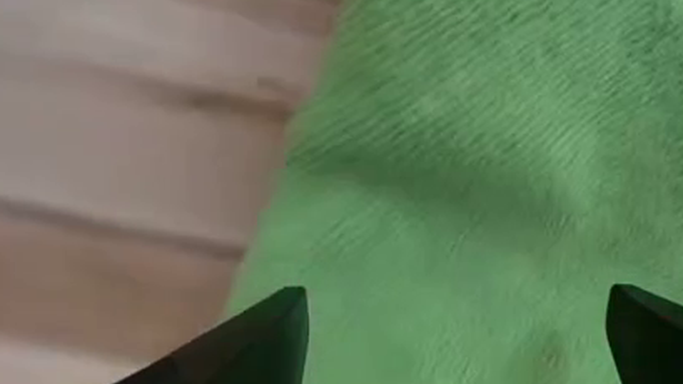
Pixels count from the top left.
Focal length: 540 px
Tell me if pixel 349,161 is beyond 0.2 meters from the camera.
no
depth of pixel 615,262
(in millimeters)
around 132 millimeters
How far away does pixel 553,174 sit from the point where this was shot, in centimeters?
around 12.1 centimeters
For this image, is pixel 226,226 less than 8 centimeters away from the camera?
no
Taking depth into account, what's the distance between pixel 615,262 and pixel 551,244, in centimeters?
around 1.9 centimeters
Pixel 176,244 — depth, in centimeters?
around 14.6 centimeters
